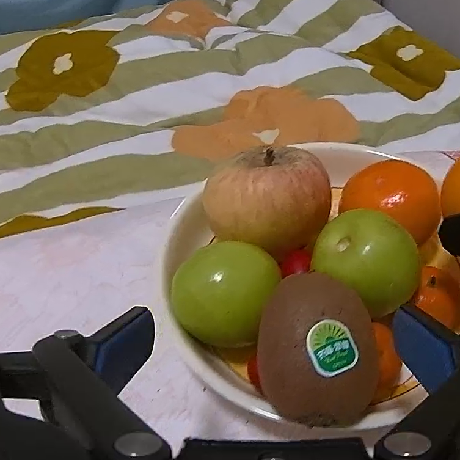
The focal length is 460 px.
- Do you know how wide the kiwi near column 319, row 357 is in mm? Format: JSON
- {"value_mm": 47}
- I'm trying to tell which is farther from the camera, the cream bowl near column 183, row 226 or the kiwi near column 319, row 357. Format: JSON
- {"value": "cream bowl"}
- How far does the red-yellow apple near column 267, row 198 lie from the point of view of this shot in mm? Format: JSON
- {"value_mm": 237}
